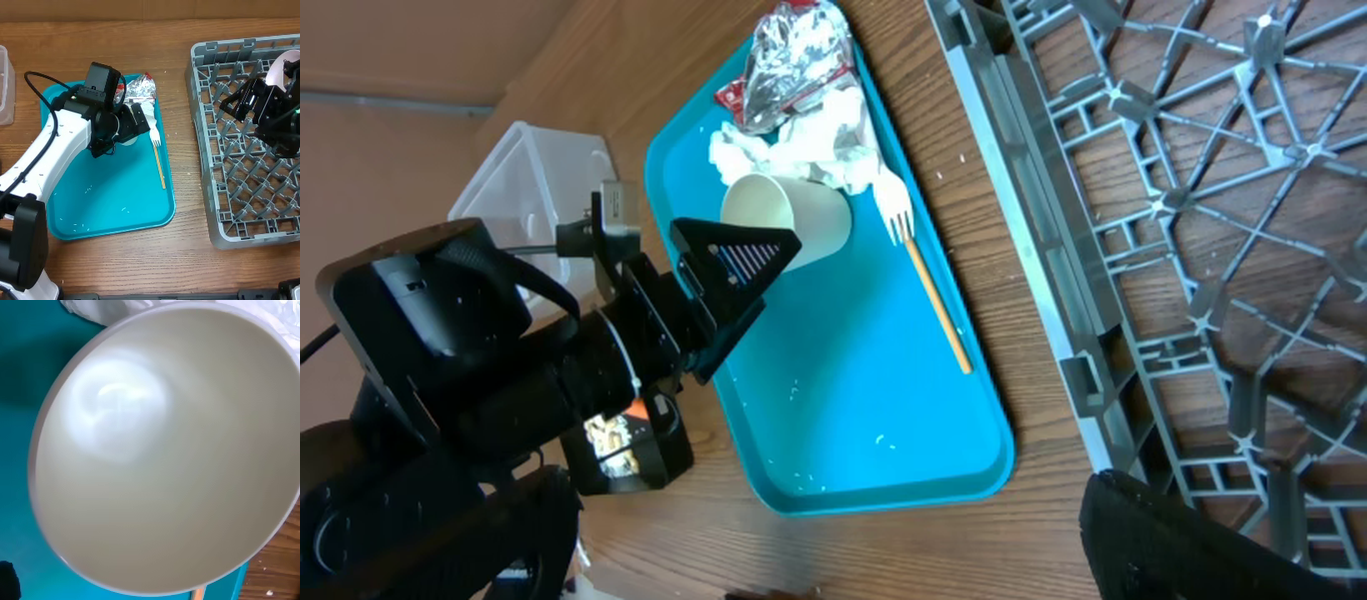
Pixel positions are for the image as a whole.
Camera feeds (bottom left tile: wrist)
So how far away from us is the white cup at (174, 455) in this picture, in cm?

The white cup at (174, 455) sits about 13.2 cm away.

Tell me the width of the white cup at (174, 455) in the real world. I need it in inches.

Looks like 2.9 in.

